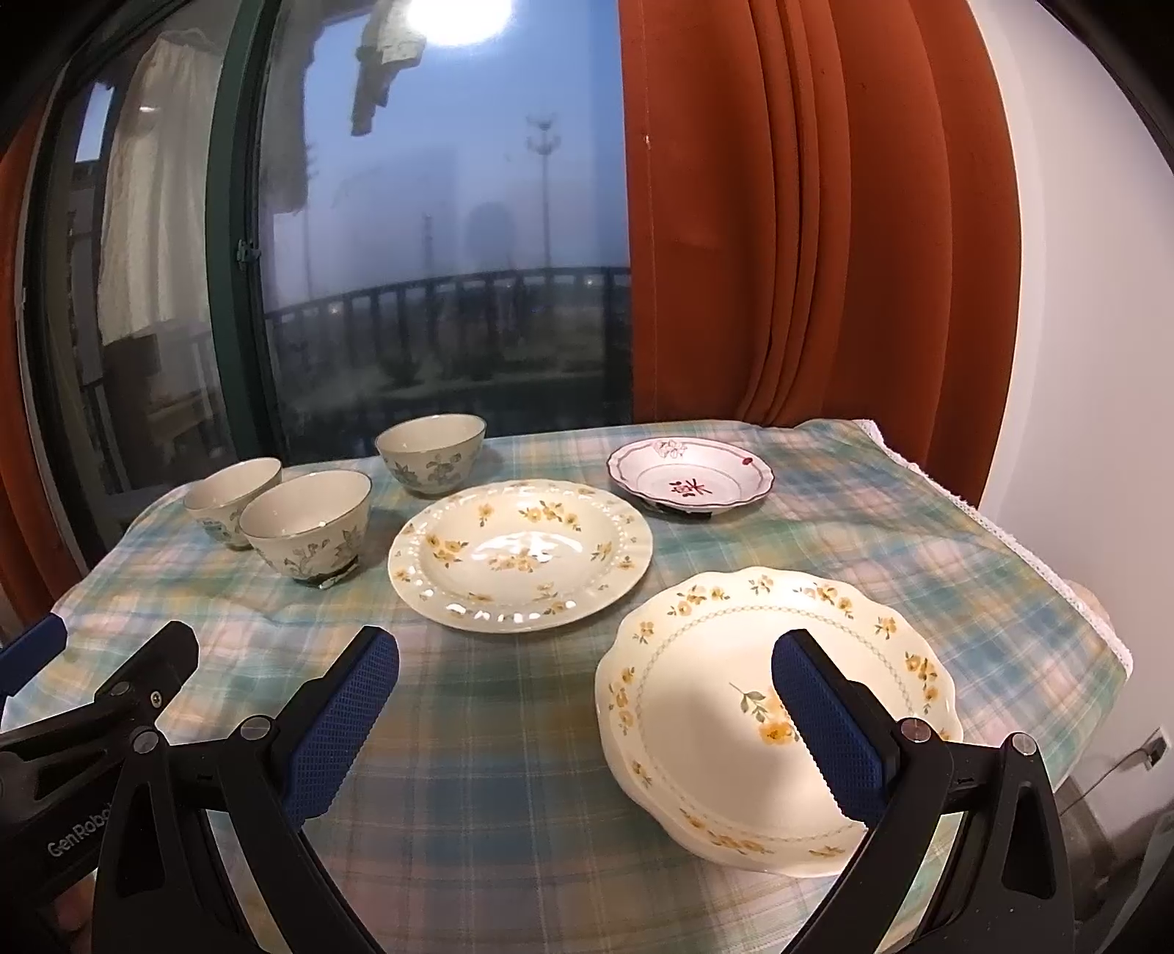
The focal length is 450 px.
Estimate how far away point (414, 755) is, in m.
0.208
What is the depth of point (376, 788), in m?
0.186
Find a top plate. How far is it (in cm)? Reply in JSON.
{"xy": [698, 475], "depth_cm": 50.0}
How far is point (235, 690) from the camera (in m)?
0.226
